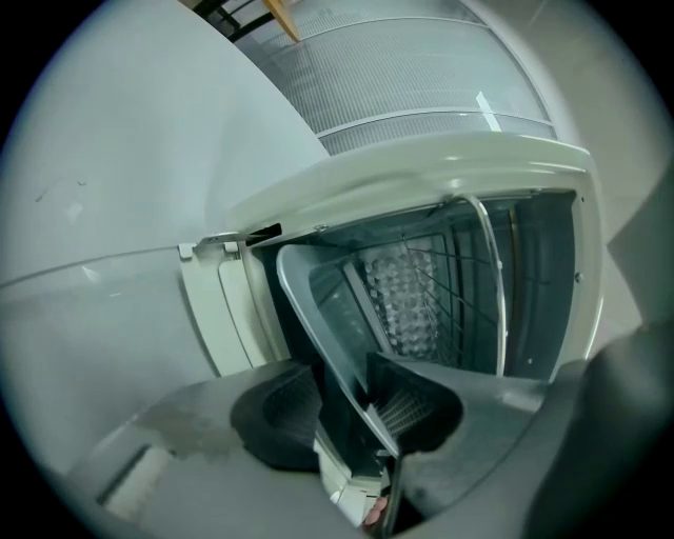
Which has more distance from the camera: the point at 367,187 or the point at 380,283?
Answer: The point at 380,283, by depth.
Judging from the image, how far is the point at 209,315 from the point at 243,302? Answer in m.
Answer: My estimate is 0.021 metres.
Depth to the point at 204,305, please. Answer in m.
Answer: I'd say 0.060 metres.
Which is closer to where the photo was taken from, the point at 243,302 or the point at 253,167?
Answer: The point at 243,302 is nearer the lens.
